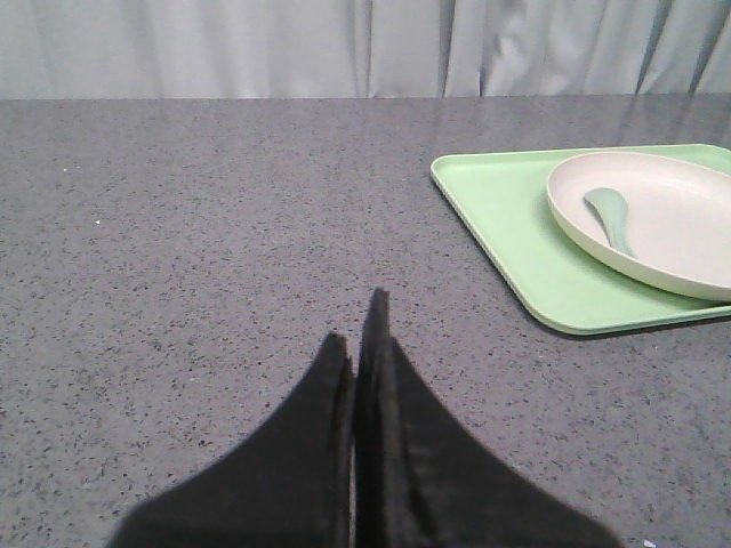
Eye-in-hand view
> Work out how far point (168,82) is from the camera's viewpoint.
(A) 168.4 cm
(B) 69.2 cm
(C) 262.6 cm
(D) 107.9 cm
(B) 69.2 cm
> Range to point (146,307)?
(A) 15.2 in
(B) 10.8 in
(A) 15.2 in
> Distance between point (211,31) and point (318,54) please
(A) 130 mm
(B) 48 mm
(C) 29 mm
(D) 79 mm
(A) 130 mm
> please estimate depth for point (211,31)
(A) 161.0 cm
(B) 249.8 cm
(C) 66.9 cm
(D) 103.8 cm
(C) 66.9 cm
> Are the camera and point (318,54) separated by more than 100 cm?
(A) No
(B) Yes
(A) No
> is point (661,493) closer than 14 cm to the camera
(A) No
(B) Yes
(A) No
